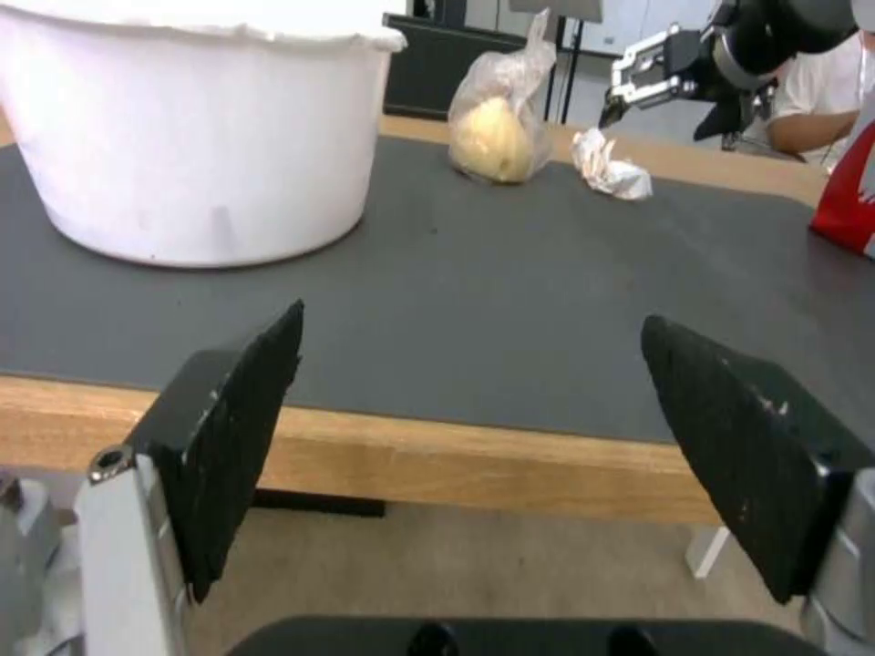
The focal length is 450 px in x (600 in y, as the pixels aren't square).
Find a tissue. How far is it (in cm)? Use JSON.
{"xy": [624, 180], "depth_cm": 42.5}
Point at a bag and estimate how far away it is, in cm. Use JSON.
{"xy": [499, 142], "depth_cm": 39.9}
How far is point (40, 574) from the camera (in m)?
0.070
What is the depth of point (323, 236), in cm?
26.6
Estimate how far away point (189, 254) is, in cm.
22.5
